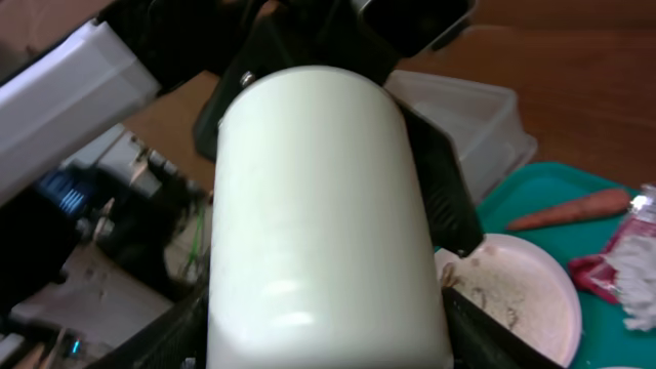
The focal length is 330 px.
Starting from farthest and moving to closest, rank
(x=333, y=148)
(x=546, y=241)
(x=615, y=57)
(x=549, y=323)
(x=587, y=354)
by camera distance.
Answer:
(x=615, y=57), (x=546, y=241), (x=549, y=323), (x=587, y=354), (x=333, y=148)

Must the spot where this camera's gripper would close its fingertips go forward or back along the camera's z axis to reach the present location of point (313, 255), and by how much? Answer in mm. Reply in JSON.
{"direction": "back", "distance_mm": 19}

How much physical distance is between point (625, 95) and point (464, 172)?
0.241m

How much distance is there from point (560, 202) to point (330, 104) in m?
0.422

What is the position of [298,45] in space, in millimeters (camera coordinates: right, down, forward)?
(-10, -54, 131)

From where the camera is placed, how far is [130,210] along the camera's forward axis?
2.514 m

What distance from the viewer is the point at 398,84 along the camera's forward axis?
2.240ft

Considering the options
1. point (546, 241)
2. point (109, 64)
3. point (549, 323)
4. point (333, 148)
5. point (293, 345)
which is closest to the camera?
point (293, 345)

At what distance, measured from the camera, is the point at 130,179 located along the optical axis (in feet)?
9.566

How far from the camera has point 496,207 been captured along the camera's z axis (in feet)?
1.494

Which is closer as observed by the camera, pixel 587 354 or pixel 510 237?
pixel 587 354

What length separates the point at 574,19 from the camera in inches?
22.09

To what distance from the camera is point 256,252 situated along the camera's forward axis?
78 millimetres

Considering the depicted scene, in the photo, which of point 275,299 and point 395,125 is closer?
point 275,299

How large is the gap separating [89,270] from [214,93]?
26.4 centimetres

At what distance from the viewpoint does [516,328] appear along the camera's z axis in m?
0.346

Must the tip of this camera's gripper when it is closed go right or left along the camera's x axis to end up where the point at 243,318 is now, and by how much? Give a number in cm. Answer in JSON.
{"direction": "left", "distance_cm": 1.8}

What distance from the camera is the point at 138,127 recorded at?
81.8 cm

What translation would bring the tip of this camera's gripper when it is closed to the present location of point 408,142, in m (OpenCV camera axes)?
(0.028, -0.048, 0.017)

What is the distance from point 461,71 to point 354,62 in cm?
62.8

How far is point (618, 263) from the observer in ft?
0.971

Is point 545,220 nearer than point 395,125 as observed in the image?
No

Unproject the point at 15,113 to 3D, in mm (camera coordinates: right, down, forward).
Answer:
(-194, -44, 207)

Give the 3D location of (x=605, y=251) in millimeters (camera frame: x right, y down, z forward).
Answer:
(284, 69, 333)

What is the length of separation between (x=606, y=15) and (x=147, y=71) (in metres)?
0.655

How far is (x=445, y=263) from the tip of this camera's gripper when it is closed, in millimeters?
395

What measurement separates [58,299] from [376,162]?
0.337 meters
